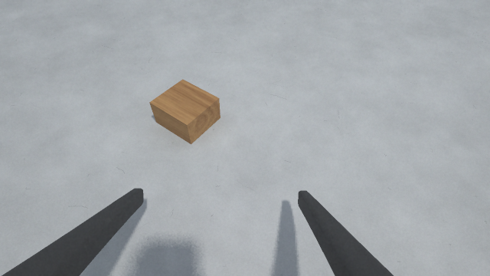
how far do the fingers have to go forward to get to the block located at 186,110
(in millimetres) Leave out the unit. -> 55
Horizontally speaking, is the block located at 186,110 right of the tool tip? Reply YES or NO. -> NO
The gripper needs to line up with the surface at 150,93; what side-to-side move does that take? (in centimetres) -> left: 7.2
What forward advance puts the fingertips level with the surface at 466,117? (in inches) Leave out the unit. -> 3.4
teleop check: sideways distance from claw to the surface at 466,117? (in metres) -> right: 0.211
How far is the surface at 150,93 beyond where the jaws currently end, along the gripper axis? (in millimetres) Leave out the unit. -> 104
